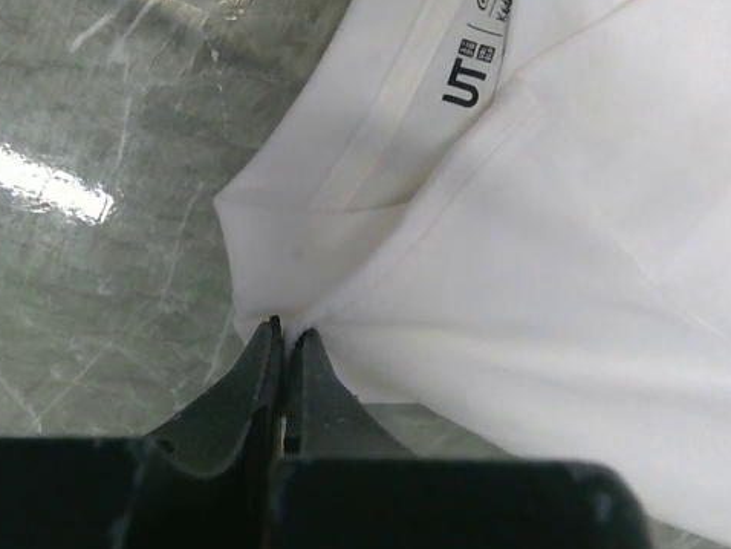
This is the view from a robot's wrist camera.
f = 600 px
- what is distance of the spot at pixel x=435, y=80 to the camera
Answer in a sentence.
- Seen from the camera, the spot at pixel x=435, y=80 lies at a depth of 18.8 centimetres.
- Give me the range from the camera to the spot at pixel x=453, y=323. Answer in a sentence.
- As far as I can tell, the spot at pixel x=453, y=323 is 20.9 centimetres from the camera.
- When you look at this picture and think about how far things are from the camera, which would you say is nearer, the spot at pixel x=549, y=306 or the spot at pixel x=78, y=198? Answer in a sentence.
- Comparing the spot at pixel x=549, y=306 and the spot at pixel x=78, y=198, the smaller distance from the camera belongs to the spot at pixel x=78, y=198.
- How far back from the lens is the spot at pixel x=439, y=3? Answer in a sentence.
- The estimated depth of the spot at pixel x=439, y=3 from the camera is 18.1 centimetres.
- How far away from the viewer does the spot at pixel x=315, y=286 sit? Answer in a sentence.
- The camera's distance to the spot at pixel x=315, y=286 comes out to 19.6 centimetres.
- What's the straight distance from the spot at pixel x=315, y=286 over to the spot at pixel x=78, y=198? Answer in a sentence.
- The real-world distance between the spot at pixel x=315, y=286 and the spot at pixel x=78, y=198 is approximately 7.8 centimetres.
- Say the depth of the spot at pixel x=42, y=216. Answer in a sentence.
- From the viewpoint of this photo, the spot at pixel x=42, y=216 is 17.3 centimetres away.
